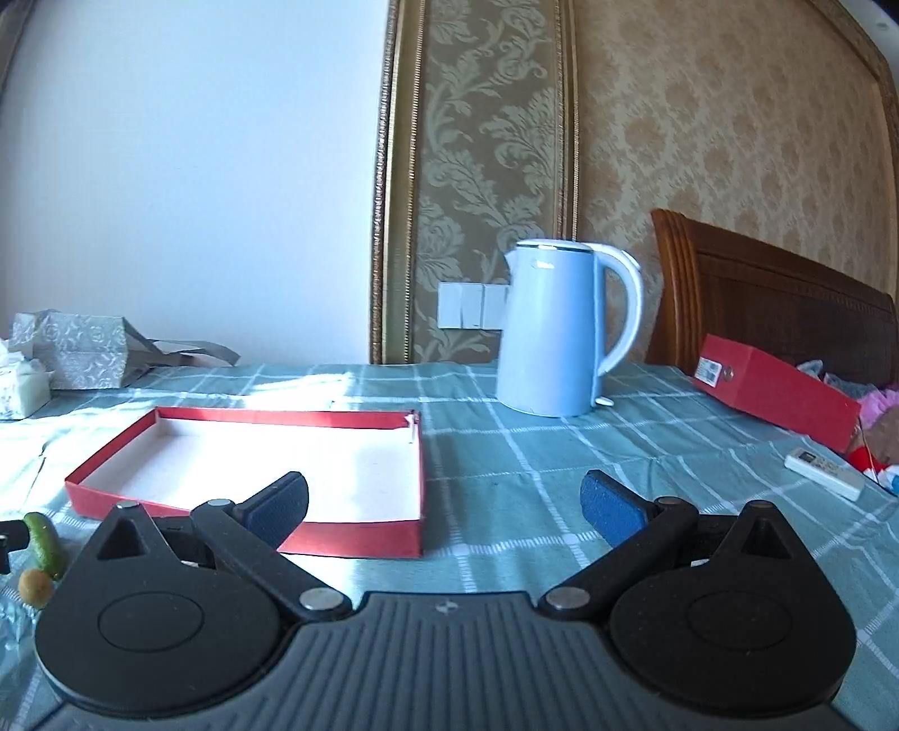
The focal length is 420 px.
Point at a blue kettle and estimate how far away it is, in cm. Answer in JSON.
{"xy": [554, 359], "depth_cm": 54.4}
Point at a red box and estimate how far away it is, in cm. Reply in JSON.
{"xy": [747, 379], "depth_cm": 50.4}
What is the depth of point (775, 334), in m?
0.939
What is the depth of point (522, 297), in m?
0.559
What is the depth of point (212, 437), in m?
0.414
